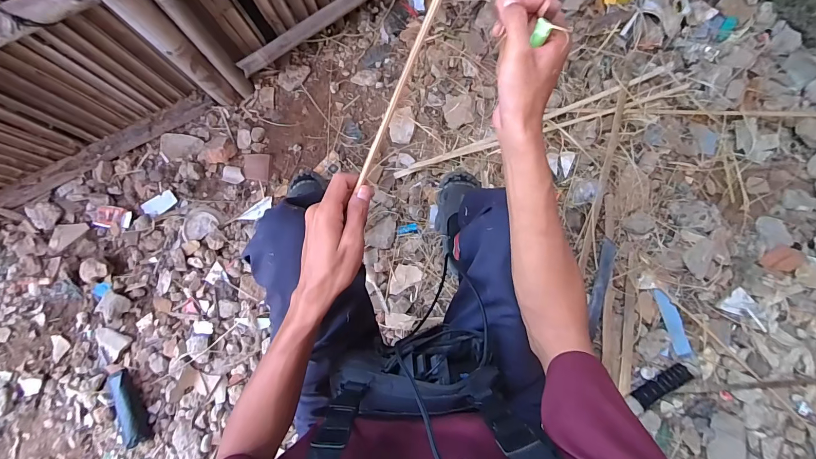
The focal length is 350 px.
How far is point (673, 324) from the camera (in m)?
0.959
